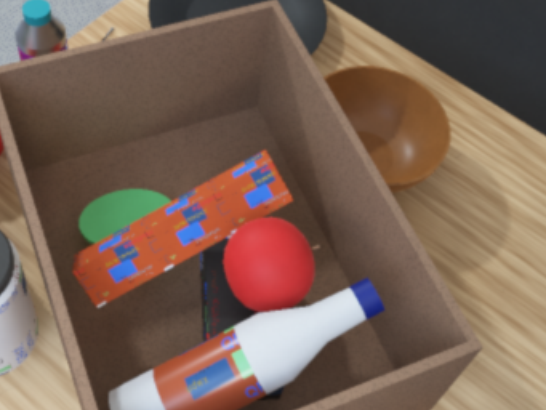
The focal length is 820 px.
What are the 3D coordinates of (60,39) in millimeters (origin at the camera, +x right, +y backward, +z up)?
(-235, -886, 182)

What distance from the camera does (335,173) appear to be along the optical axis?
0.808 m

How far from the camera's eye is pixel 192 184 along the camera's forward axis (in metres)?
0.904

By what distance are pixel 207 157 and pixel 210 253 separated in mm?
181

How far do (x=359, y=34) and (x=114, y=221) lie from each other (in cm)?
42.1

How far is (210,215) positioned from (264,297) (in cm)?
9.0

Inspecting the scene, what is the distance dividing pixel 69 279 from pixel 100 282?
108 mm

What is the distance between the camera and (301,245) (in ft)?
2.311

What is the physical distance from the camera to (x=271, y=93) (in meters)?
0.910

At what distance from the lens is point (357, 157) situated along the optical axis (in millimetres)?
748

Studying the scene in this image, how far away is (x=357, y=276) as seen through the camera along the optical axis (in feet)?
2.740

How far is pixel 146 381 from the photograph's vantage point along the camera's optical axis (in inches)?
26.34

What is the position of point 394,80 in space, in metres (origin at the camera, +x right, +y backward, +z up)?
(0.140, -0.948, 0.143)

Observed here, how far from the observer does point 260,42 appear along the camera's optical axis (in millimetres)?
870
